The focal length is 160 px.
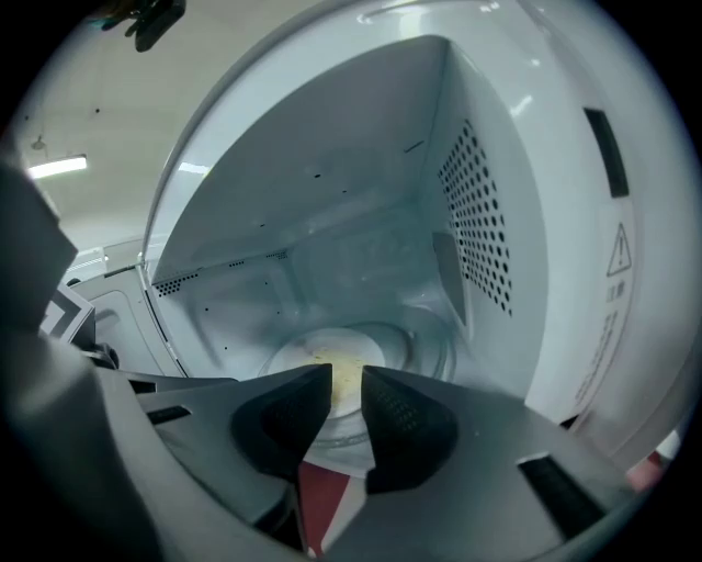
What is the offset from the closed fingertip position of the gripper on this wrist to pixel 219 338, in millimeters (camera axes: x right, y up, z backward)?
(-182, -33, -89)

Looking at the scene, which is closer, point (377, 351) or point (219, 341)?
point (377, 351)

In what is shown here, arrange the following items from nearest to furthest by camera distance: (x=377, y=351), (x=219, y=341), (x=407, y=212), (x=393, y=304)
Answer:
(x=377, y=351) < (x=219, y=341) < (x=407, y=212) < (x=393, y=304)

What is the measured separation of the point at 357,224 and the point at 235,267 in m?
0.217

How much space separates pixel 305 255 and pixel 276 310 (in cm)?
12.7

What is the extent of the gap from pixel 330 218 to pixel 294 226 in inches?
2.20

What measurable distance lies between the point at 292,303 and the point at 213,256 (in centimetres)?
19.7

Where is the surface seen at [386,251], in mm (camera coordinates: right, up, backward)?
(64, 49, -285)

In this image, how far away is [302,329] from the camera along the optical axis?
0.329m

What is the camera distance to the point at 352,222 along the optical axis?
11.14 inches

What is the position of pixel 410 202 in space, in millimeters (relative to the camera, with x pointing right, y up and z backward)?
(96, 122, -240)

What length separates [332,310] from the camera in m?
0.352

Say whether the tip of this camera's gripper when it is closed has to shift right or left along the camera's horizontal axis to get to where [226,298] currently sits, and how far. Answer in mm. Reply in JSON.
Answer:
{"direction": "left", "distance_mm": 184}

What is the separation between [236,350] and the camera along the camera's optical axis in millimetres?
212

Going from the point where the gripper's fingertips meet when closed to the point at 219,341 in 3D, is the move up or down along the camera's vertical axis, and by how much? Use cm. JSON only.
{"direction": "down", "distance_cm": 3.7}

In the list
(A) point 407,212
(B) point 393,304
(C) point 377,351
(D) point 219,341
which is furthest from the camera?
(B) point 393,304

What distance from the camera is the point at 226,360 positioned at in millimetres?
190

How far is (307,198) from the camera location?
0.513ft

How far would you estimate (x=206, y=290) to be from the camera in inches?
7.35

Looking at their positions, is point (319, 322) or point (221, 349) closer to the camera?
point (221, 349)

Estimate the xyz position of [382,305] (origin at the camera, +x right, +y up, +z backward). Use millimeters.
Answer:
(61, -50, -309)

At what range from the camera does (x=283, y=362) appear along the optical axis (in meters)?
0.197

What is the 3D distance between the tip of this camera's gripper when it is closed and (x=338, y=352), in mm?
89

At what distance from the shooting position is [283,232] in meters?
0.232

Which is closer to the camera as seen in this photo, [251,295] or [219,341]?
[219,341]

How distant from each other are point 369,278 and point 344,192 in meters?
0.173

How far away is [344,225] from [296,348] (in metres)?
0.219
